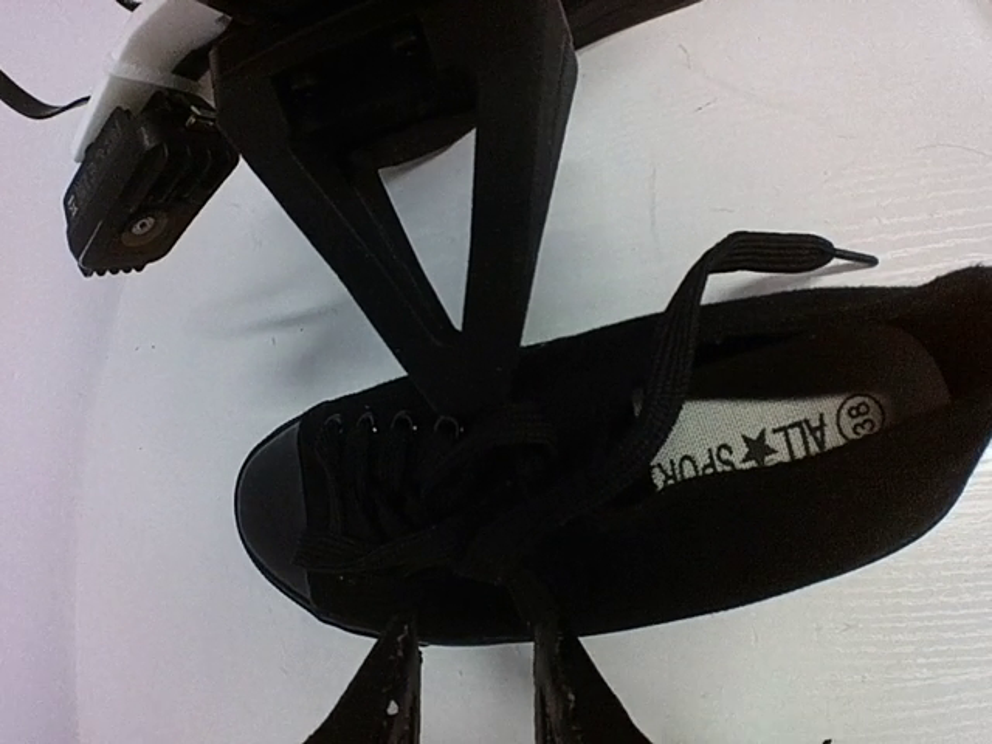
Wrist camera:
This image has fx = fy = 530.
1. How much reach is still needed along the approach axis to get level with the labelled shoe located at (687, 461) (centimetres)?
about 4.2 centimeters
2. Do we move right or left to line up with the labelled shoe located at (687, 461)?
right
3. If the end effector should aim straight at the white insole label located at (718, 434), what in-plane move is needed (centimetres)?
5.9 centimeters to the right, then 1.7 centimeters up
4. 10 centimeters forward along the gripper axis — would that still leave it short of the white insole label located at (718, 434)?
nope
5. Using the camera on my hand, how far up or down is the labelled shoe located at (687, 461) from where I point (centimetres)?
1.0 centimeters up
